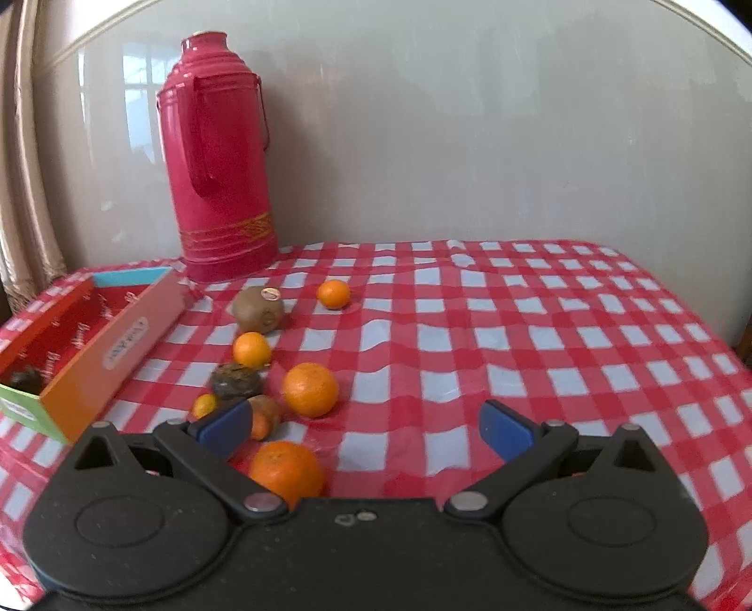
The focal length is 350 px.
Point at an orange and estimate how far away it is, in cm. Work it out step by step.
Location: (309, 385)
Edges: (297, 365), (323, 414)
Apparent size = √((323 − 297)² + (414 − 365)²) = 55 px
Actual size ≈ 4.0 cm
Depth = focal length × actual size ÷ apparent size = 350 × 4.0 ÷ 55 = 25.5 cm
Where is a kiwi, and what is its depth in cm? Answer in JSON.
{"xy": [257, 308], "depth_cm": 33.3}
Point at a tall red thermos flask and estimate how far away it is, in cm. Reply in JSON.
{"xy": [210, 100], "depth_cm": 34.8}
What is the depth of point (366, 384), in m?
0.279
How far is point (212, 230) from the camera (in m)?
0.441
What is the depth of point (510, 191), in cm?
52.6
